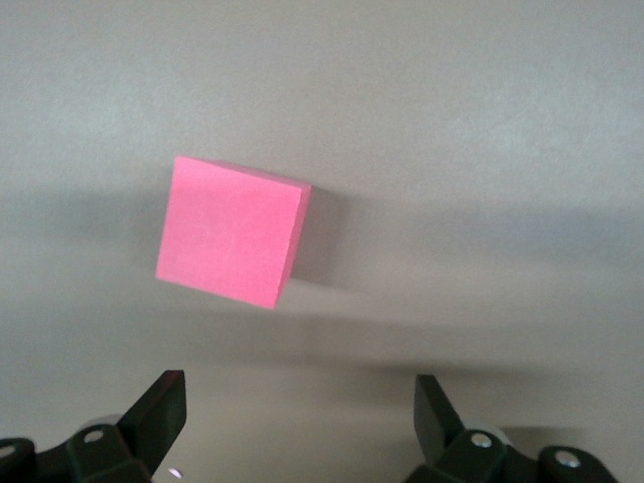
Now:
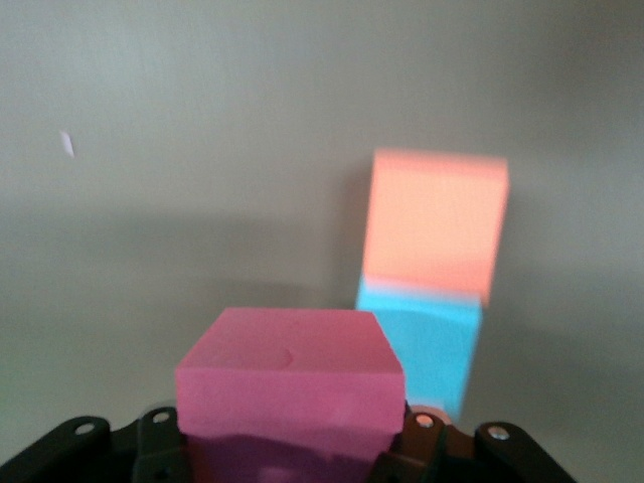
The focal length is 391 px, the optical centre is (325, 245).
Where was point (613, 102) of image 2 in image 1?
out of view
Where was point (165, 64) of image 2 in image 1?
[270, 418]
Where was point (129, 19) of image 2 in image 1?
[235, 384]
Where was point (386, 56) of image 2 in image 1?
[472, 410]
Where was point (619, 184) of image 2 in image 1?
out of view
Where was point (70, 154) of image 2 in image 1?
out of view
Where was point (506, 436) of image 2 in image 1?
on the gripper
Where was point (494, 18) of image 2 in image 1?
[563, 380]
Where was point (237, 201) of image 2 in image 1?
out of view
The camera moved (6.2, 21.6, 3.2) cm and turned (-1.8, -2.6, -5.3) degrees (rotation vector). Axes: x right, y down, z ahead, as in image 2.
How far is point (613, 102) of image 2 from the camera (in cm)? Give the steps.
In image 1: out of view, so can't triangulate
Estimated depth ≈ 21.1 cm
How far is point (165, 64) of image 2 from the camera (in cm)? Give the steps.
In image 1: (270, 418)
Lens distortion: small
With the camera's turn undone = (270, 418) rotated by (1.8, 2.6, 5.3) degrees = (274, 398)
Shift in y = 398 − 64 = 334 px
Pixels from centre = 398 − 245 = 153 px
Depth = (focal length × move down − pixels from centre × move ahead) / shift = (391 × 21.6 − 153 × 3.2) / 334 = (8445.6 − 489.6) / 334 = 7956 / 334 = 23.8 cm
